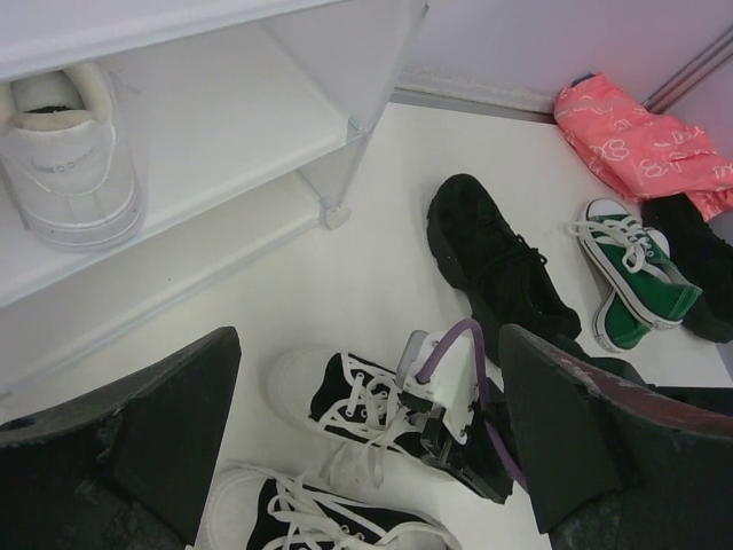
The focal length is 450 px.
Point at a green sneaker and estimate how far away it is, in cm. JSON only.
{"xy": [637, 268], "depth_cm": 60.8}
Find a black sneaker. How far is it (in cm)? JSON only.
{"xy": [487, 262], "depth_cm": 55.1}
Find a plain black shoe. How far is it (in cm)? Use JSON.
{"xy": [701, 254], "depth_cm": 71.4}
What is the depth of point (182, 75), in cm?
41.1
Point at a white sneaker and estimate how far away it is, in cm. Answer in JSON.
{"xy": [67, 160], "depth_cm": 24.4}
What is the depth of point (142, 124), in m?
0.376
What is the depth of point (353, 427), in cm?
43.7
